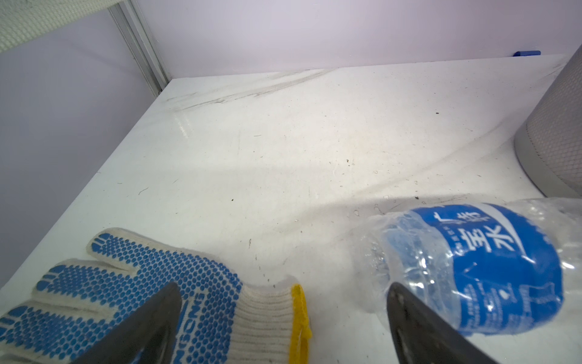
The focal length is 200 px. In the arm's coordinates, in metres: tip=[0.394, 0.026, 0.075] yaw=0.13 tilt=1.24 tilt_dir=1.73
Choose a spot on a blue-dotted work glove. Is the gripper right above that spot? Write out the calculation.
Blue-dotted work glove: at (141, 284)
Where the gripper would land: (290, 322)
Error right in the image ~ -0.113 m
Error up in the image ~ 0.027 m
Image right, in the arm's axes = (cos(yaw), sin(yaw)) = (cos(0.13), sin(0.13)) = (0.992, 0.130)
Image up, in the arm's axes = (-sin(yaw), cos(yaw)) = (-0.130, 0.992)
Move = error right * image right + error up * image up = -0.113 * (0.992, 0.130) + 0.027 * (-0.130, 0.992) = (-0.116, 0.012) m
New position = tip + move = (0.394, 0.026) + (-0.116, 0.012) = (0.278, 0.038) m
Distance to move = sqrt((-0.116)**2 + 0.012**2) = 0.117 m
Lined up (within 0.02 m)? 0.117 >= 0.02, so no
